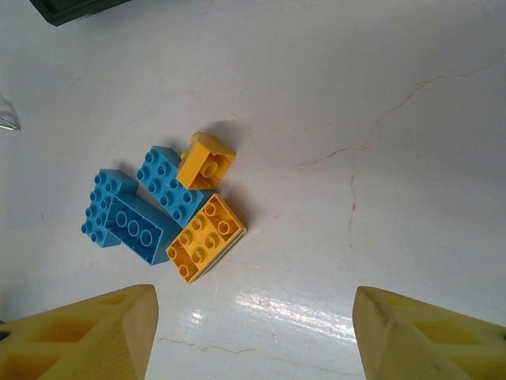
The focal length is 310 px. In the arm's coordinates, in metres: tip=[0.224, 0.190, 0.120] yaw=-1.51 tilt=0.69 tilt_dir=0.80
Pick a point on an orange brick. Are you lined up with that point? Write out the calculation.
Orange brick: pixel (205, 238)
Going straight down, the gripper lands at: (341, 249)
Offset right in the image ≈ -0.086 m
Offset up in the image ≈ 0.002 m
Image right, in the arm's axes = (cos(yaw), sin(yaw)) = (cos(-1.51), sin(-1.51)) = (0.061, -0.998)
Image up, in the arm's axes = (-sin(yaw), cos(yaw)) = (0.998, 0.061)
Move = offset right × image right + offset up × image up = -0.086 × (0.061, -0.998) + 0.002 × (0.998, 0.061) = (-0.003, 0.086) m
Target = tip + move = (0.224, 0.190) + (-0.003, 0.086) = (0.221, 0.276) m
Length of the move = √((-0.003)² + 0.086²) = 0.086 m
Lined up (within 0.02 m)? 0.086 ≥ 0.02, so no
